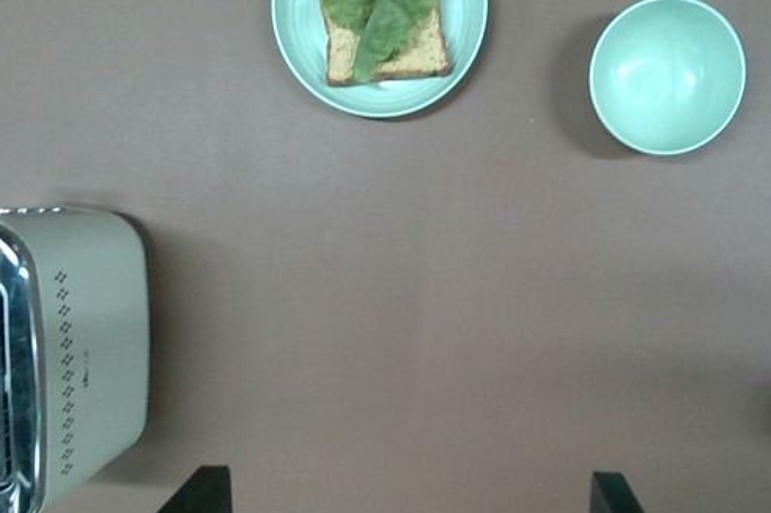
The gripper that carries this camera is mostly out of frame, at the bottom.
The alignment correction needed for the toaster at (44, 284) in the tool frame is 30 cm left and 3 cm up.
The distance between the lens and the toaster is 46 cm.
